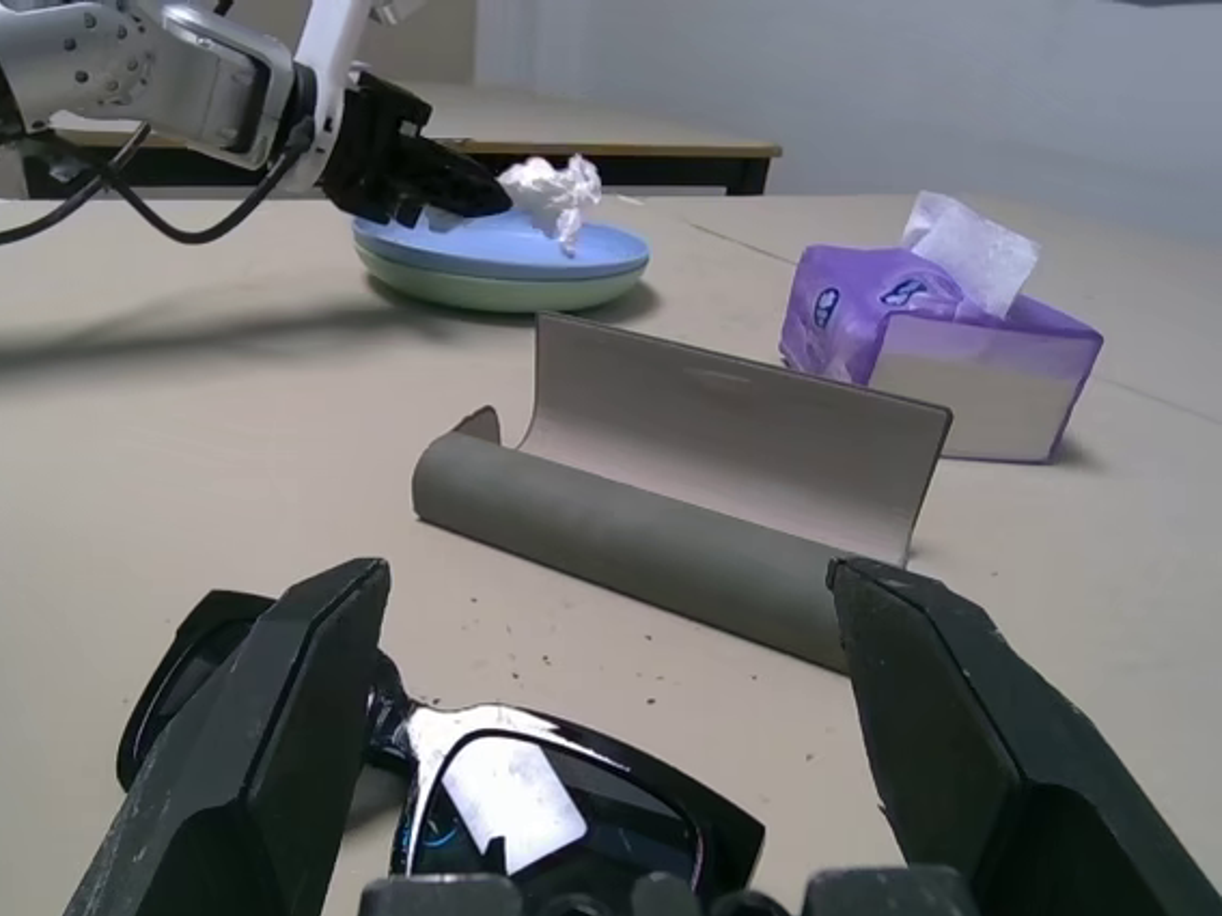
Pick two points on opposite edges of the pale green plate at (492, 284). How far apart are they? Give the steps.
Physical size ~ 14.4 cm
Edge pixels: (373, 275), (618, 295)
Apparent size = sqrt((618 - 373)**2 + (295 - 275)**2) = 246 px
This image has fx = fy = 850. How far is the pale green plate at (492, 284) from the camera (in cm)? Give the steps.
Distance from the camera = focal length * physical size / apparent size = 850 * 14.4 / 246 = 49.8 cm
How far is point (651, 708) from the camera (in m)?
0.215
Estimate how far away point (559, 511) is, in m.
0.263
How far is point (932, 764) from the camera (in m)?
0.093
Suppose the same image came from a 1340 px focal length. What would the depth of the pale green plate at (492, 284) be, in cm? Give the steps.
Distance from the camera = focal length * physical size / apparent size = 1340 * 14.4 / 246 = 78.4 cm
